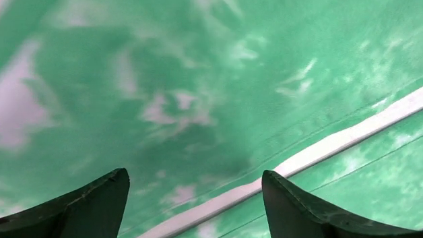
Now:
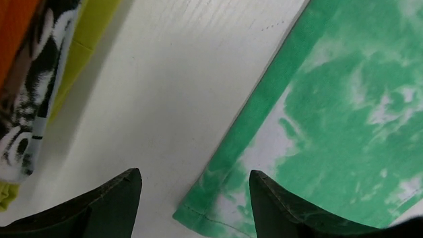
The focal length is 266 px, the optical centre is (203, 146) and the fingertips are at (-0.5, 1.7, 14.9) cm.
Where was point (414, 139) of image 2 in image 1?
[189, 150]
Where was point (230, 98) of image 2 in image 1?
out of view
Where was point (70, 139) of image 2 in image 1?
out of view
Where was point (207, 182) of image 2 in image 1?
out of view
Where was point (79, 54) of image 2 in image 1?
out of view
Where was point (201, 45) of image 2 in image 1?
out of view
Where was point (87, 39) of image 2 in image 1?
out of view
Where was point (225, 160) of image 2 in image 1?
out of view
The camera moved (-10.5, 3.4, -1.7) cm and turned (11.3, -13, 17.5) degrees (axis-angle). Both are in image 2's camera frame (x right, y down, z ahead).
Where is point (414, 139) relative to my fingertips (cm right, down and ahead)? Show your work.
Match in image 1: (189, 150)
Lens distortion: small
Corrected for the turn = (189, 150) rotated by (-11.3, 13, -17.5) degrees = (260, 198)
Shift in x = 260 - 414 = -154 px
Pixels from centre = 260 - 203 = 57 px
Depth = (focal length * move right - pixels from centre * move ahead) / shift = (266 * (-10.5) - 57 * (-1.7)) / (-154) = (-2793 - (-96.9)) / (-154) = -2696.1 / (-154) = 17.5 cm
Right of the camera: about 14.1 cm
Down from the camera: about -0.5 cm
From the fingertips = (right, down, depth) - fingertips = (14.1, -0.5, 17.5) - (-0.5, 1.7, 14.9) = (14.6, -2.2, 2.6) cm
Between the fingers? no
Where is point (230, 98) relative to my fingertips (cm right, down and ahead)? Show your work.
Match in image 1: out of view, so can't triangulate
Depth by eye: about 16.1 cm
Right of the camera = (x - centre x) * depth / focal length = (230 - 203) * 16.1 / 266 = 1.6 cm
Down from the camera = (y - centre y) * depth / focal length = (98 - 146) * 16.1 / 266 = -2.9 cm
From the fingertips = (right, down, depth) - fingertips = (1.6, -2.9, 16.1) - (-0.5, 1.7, 14.9) = (2.1, -4.6, 1.2) cm
Between the fingers? no
